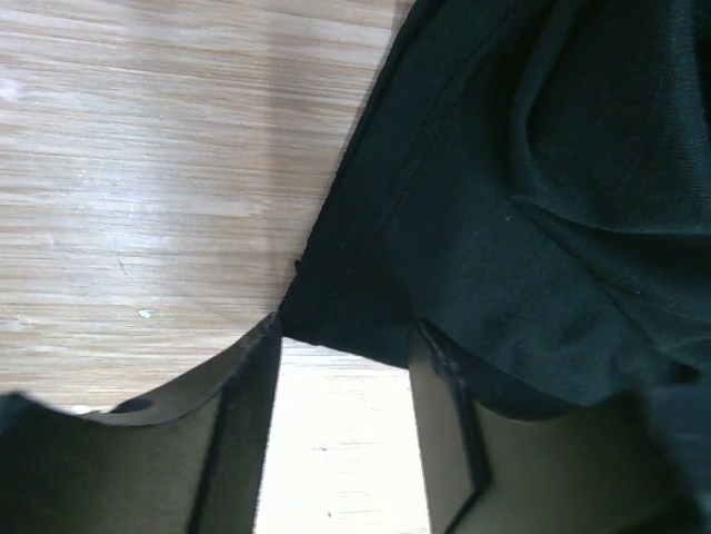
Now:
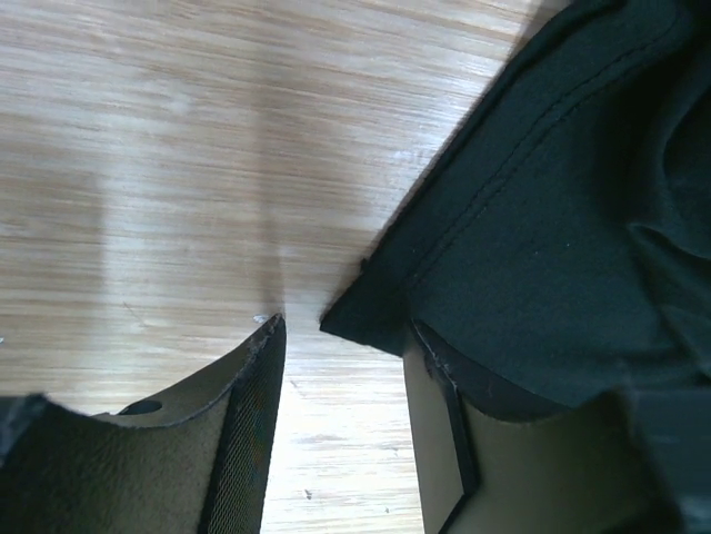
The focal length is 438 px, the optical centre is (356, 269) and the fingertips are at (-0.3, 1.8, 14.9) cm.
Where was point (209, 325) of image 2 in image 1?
[92, 321]
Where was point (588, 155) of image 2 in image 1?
[481, 127]
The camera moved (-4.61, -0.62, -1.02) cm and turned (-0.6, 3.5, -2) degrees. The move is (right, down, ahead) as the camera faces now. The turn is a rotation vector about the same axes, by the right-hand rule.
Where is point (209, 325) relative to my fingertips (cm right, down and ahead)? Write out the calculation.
Same point in image 1: (92, 321)
Lens distortion: small
Without the rotation = (92, 321) rotated by (0.6, -3.5, 2) degrees = (53, 308)
Shift in x = 53 - 209 = -156 px
Pixels from centre = 53 - 356 = -303 px
Depth = (focal length * move right - pixels from centre * move ahead) / shift = (438 * (-4.61) - (-303) * (-1.02)) / (-156) = (-2019.18 - 309.06) / (-156) = -2328.24 / (-156) = 14.9 cm
Right of the camera = (x - centre x) * depth / focal length = (209 - 356) * 14.9 / 438 = -5.0 cm
Down from the camera = (y - centre y) * depth / focal length = (325 - 269) * 14.9 / 438 = 1.9 cm
From the fingertips = (right, down, depth) - fingertips = (-5.0, 1.9, 14.9) - (-0.3, 1.8, 14.9) = (-4.7, 0.1, 0.0) cm
If I closed now, would that point be between the fingertips? maybe
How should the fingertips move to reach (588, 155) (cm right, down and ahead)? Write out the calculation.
Same point in image 1: (481, 127)
Lens distortion: small
Without the rotation = (481, 127) rotated by (0.6, -3.5, 2) degrees = (458, 128)
Shift in x = 458 - 588 = -130 px
Pixels from centre = 458 - 356 = 102 px
Depth = (focal length * move right - pixels from centre * move ahead) / shift = (438 * (-4.61) - 102 * (-1.02)) / (-130) = (-2019.18 - (-104.04)) / (-130) = -1915.14 / (-130) = 14.7 cm
Right of the camera = (x - centre x) * depth / focal length = (588 - 356) * 14.7 / 438 = 7.8 cm
Down from the camera = (y - centre y) * depth / focal length = (155 - 269) * 14.7 / 438 = -3.8 cm
From the fingertips = (right, down, depth) - fingertips = (7.8, -3.8, 14.7) - (-0.3, 1.8, 14.9) = (8.1, -5.6, -0.2) cm
If I closed now, would that point be between the fingertips? no
